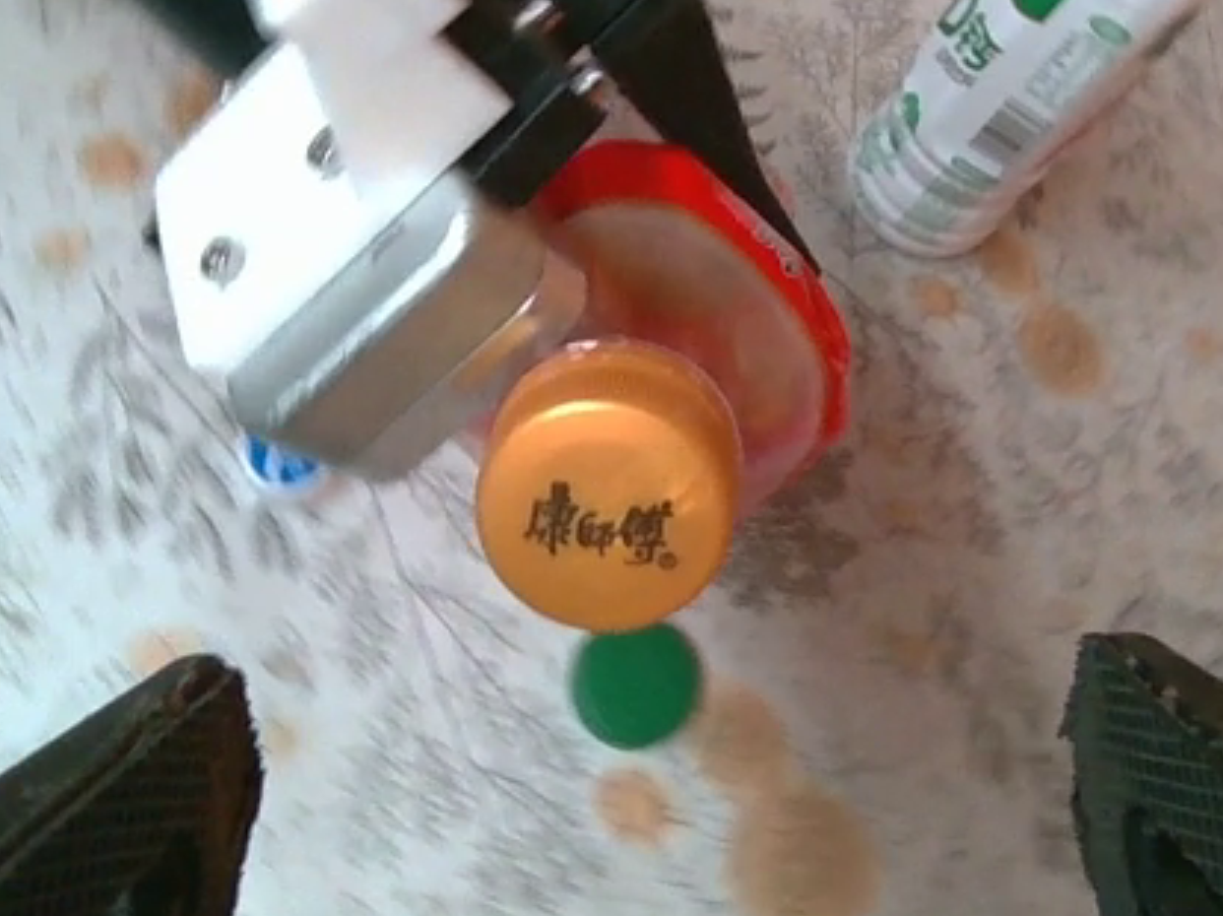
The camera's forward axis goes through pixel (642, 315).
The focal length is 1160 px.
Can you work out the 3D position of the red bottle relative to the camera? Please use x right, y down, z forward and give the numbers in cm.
(1.0, -0.3, 16.5)

